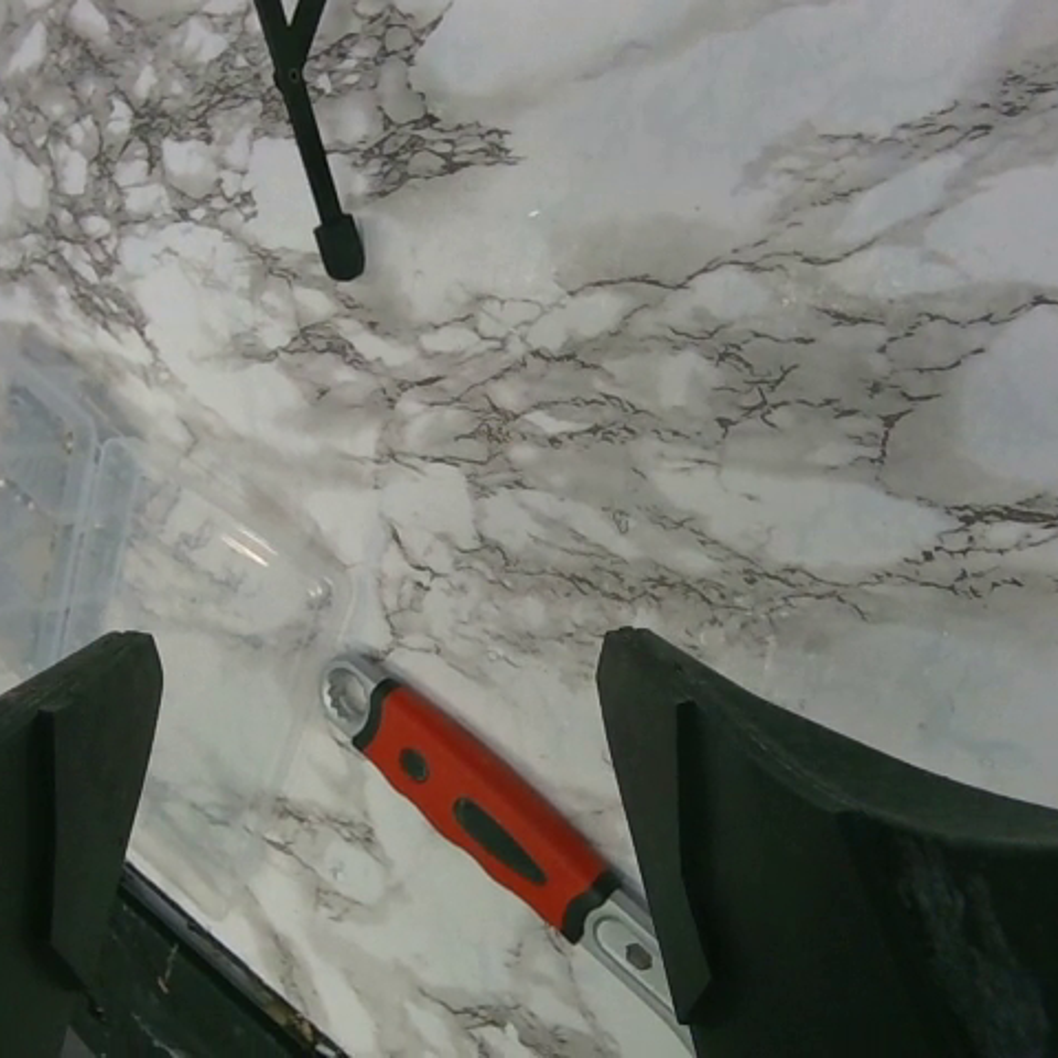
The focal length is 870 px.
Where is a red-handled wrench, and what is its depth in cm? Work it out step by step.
Position in the image: (479, 803)
Endpoints: (481, 863), (541, 796)
Apparent size = √((541 − 481)² + (863 − 796)²) = 90 px
Actual size ≈ 3.2 cm
Depth = focal length × actual size ÷ apparent size = 870 × 3.2 ÷ 90 = 30.9 cm
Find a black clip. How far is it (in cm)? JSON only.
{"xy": [287, 38], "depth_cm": 27.3}
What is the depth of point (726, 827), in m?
0.09
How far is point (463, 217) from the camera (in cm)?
28.6
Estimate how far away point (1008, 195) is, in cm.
19.4
